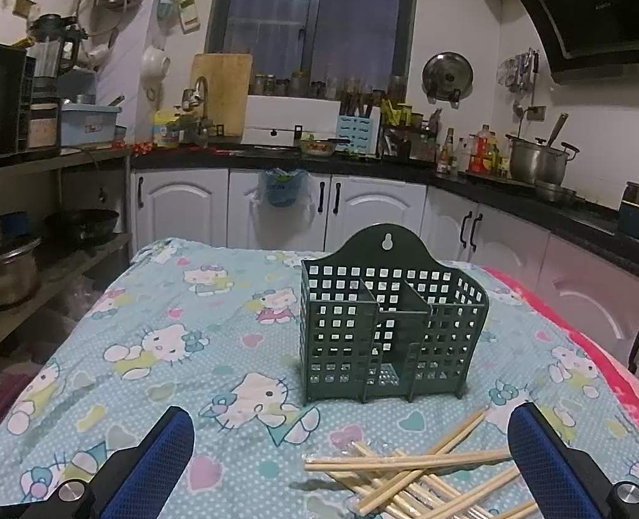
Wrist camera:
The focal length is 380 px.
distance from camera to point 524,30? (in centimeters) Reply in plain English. From the viewpoint of this photo, point 524,30 is 161.8 centimeters away.
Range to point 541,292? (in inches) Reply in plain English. Seen from the camera, point 541,292 lies at a depth of 31.6 inches.
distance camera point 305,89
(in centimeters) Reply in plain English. Point 305,89 sits 197.2 centimeters from the camera.
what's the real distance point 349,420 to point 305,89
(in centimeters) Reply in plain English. The distance separating point 349,420 and point 305,89 is roughly 197.5 centimeters.
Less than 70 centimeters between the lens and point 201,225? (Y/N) N
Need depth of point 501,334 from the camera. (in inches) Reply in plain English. The camera is separated from point 501,334 by 20.2 inches.
